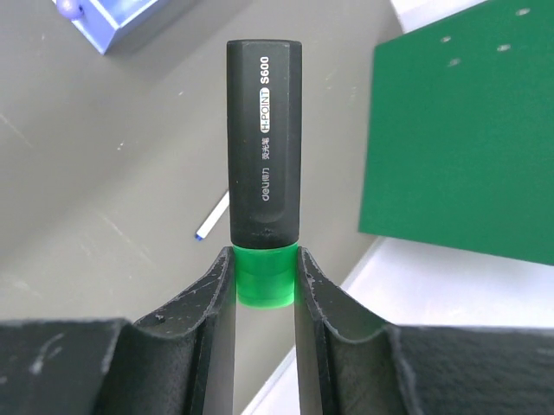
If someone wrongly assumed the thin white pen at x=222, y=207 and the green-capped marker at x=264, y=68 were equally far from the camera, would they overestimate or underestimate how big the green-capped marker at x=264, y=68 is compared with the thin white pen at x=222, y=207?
overestimate
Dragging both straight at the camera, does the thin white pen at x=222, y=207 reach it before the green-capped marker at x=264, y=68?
no
